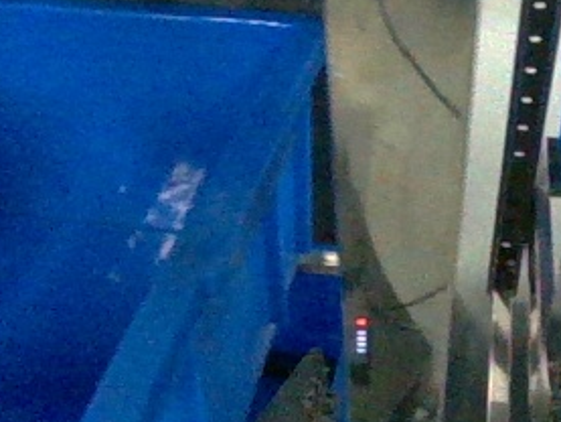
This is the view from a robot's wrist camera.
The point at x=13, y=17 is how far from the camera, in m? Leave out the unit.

0.518

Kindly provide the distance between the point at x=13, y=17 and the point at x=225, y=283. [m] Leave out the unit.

0.286

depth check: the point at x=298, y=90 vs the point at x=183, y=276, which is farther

point at x=298, y=90

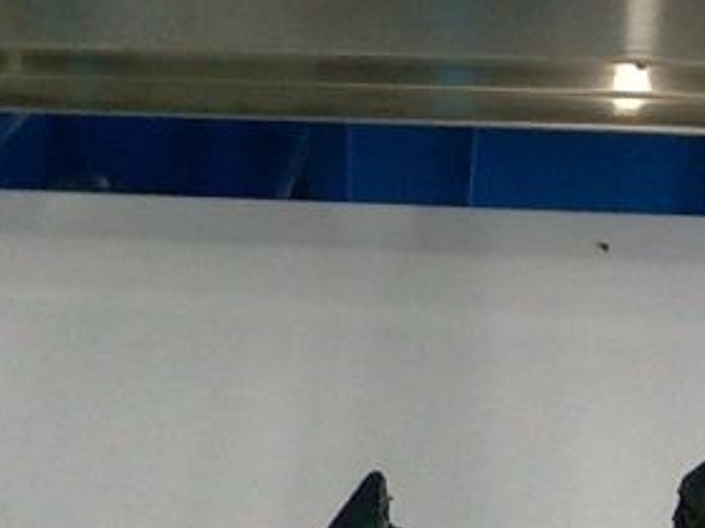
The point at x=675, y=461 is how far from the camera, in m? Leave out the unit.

0.395

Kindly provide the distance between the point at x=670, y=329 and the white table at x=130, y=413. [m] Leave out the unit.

0.238

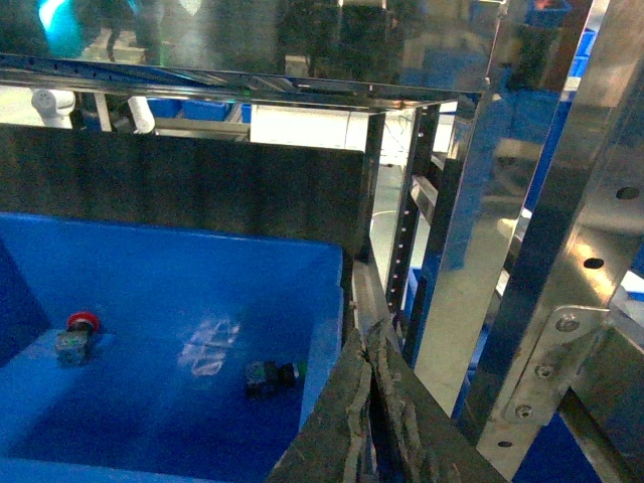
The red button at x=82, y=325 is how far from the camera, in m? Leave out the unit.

0.542

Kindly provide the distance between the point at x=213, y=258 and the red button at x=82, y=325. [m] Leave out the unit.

0.208

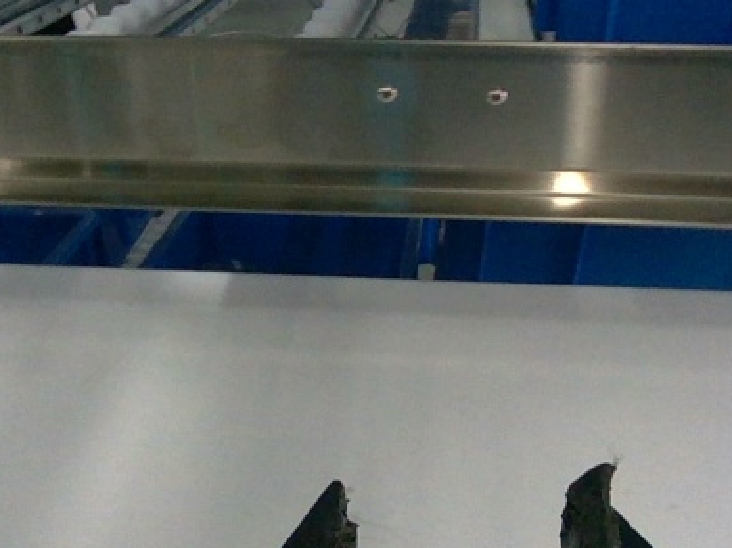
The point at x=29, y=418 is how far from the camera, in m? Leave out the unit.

0.448

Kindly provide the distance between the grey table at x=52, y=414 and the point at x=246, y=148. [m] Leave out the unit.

0.192

